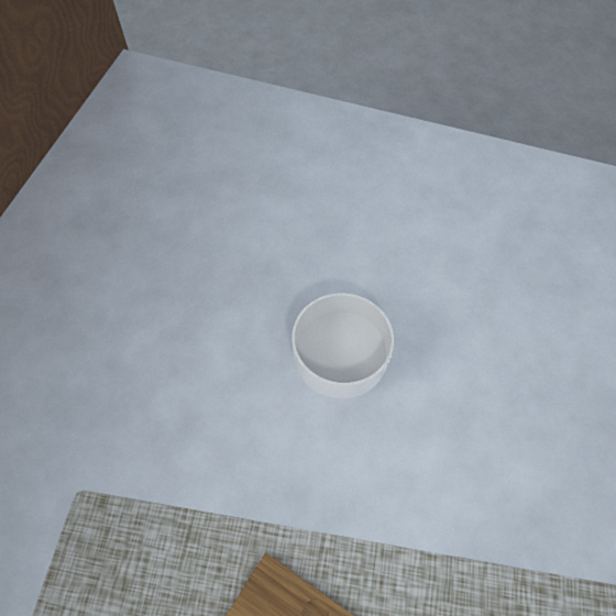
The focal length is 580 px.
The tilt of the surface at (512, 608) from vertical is 90 degrees.
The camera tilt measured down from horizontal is 61 degrees.
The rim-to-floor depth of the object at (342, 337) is 3.9 cm.
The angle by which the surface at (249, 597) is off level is 0 degrees.
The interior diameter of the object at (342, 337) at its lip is 11.0 cm.
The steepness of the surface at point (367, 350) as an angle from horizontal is 0 degrees.
